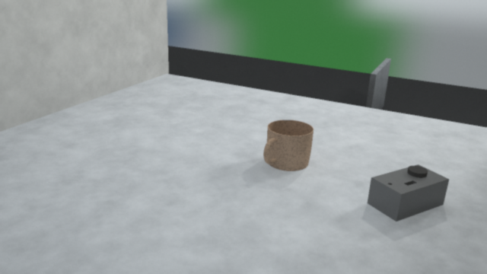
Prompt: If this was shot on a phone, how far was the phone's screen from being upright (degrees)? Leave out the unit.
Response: 22

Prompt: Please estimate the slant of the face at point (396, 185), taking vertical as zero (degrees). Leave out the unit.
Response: 90

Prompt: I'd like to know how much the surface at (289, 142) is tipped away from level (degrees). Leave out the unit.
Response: 90

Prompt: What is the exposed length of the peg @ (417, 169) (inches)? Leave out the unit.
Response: 0.3

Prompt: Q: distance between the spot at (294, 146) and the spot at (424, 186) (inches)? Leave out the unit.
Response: 9.6

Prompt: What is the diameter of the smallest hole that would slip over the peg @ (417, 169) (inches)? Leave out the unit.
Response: 1.3

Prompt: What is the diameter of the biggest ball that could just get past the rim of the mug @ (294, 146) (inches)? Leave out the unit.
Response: 3.5

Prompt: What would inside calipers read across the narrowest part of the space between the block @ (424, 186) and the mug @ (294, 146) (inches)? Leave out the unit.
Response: 6.1

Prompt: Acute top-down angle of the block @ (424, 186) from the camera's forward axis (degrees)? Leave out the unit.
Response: 59

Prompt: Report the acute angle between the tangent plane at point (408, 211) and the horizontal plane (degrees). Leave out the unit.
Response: 90

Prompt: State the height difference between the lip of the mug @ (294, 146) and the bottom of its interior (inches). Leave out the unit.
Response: 2.9

